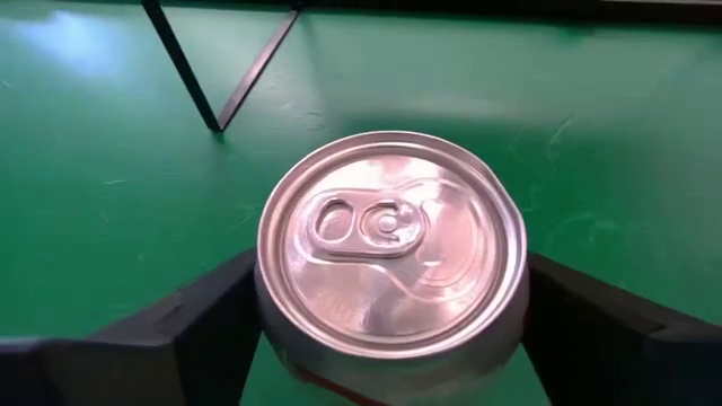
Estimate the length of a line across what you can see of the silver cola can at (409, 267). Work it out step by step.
Real span ≈ 5.6 cm
Endpoints: (256, 267), (526, 267)
Span in pixels = 526 - 256 = 270 px
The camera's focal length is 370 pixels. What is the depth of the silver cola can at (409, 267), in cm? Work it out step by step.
Depth = focal length × real span / span in pixels = 370 × 5.6 / 270 = 7.7 cm
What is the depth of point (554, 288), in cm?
8.0
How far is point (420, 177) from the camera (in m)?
0.090
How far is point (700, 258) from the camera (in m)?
0.198
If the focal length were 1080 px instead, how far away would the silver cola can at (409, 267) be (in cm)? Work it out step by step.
Depth = focal length × real span / span in pixels = 1080 × 5.6 / 270 = 22.4 cm
